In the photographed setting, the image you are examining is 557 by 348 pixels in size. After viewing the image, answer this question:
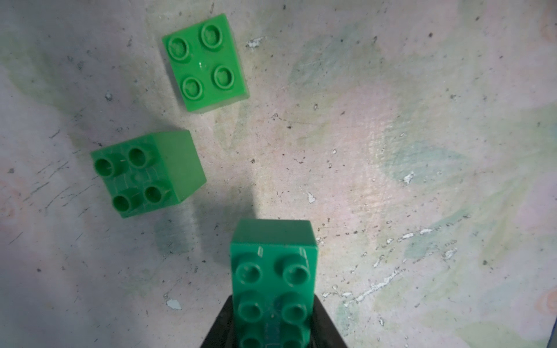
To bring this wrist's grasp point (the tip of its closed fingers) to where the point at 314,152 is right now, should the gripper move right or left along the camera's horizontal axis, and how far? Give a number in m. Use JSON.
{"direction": "right", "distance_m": 0.025}

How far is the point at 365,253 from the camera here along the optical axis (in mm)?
139

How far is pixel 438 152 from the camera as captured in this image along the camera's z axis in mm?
117

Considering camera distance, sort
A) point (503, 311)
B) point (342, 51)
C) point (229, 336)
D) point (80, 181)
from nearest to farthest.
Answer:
1. point (229, 336)
2. point (342, 51)
3. point (80, 181)
4. point (503, 311)

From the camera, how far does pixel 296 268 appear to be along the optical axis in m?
0.072

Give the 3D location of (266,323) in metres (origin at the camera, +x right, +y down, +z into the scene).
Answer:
(-0.002, 0.050, 0.077)

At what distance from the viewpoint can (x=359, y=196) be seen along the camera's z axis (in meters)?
0.126

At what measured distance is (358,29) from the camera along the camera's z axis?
100 millimetres

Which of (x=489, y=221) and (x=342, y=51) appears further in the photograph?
(x=489, y=221)

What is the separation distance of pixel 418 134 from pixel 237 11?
0.386 ft

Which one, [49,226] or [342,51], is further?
[49,226]

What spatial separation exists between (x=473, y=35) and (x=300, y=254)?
13.6 centimetres

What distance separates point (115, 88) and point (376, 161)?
15.7 centimetres

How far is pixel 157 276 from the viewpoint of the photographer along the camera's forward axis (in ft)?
0.482

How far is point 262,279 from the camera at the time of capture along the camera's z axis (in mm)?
73

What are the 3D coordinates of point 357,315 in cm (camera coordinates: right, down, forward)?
(6.8, 9.6, 15.5)

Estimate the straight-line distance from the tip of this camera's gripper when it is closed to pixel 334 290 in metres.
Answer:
0.075

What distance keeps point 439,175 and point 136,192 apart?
6.61 inches

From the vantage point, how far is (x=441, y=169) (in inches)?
4.74

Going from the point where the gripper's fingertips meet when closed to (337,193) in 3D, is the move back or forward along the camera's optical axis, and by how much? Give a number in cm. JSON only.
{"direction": "forward", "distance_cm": 3.0}

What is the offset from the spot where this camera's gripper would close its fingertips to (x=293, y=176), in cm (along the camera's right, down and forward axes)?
(1.3, -5.6, 2.8)

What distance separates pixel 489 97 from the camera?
10.8 centimetres

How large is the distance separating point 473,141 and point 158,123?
186 millimetres

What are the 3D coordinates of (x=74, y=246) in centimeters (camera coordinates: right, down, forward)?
(-14.2, 4.0, 14.1)

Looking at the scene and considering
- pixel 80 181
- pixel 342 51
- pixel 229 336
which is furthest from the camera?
pixel 80 181

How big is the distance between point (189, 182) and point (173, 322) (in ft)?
0.418
